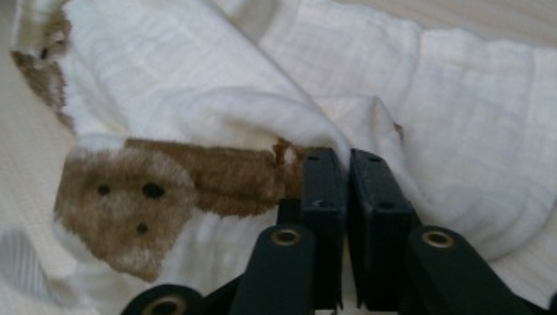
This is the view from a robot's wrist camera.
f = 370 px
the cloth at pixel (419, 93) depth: 14.3 centimeters
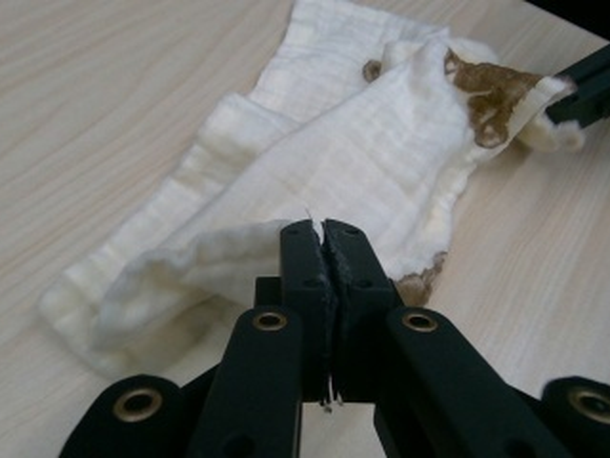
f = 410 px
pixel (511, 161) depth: 22.8 centimeters
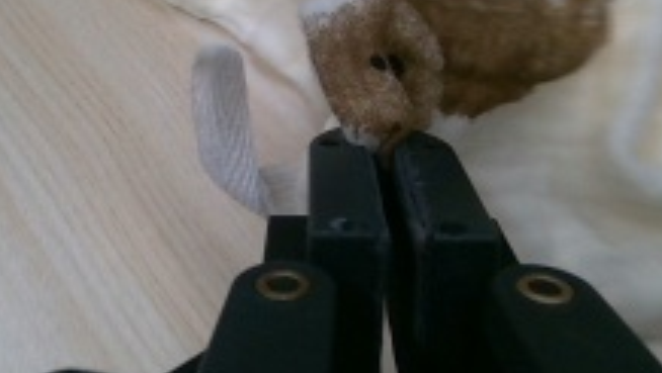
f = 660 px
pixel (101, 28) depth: 15.5 centimeters
